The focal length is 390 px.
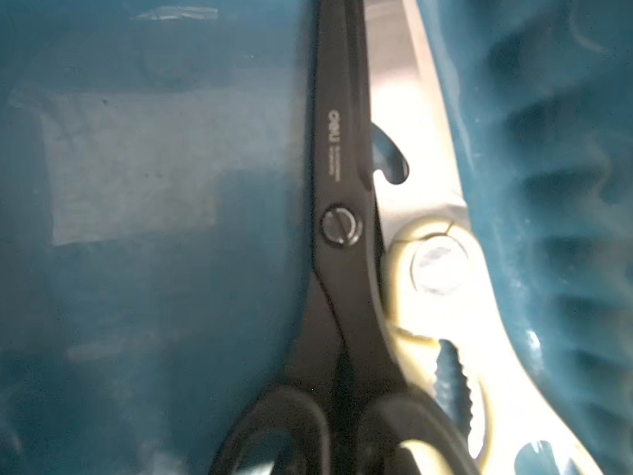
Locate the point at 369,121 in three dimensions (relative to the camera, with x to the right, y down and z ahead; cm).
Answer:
(1.2, -2.4, 8.6)

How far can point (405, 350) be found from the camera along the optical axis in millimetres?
88

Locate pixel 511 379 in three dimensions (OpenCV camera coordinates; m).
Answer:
(0.047, 0.032, 0.090)

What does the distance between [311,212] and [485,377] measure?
2.16 inches

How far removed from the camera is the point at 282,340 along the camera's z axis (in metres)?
0.095

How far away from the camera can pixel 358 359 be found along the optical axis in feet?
0.279

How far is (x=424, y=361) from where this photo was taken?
0.287ft

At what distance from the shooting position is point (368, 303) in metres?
0.085

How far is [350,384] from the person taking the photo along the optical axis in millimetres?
87

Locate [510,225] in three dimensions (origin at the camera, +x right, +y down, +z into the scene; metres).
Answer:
(0.046, -0.003, 0.089)

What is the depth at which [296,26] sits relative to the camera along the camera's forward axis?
8.9 cm

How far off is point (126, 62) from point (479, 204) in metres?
0.084

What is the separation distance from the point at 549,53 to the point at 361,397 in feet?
0.241

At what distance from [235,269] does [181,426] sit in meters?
0.038

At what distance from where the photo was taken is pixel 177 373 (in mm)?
94

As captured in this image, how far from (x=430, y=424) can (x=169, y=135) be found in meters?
0.081

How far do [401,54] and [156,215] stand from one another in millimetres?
65

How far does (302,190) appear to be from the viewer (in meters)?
0.092
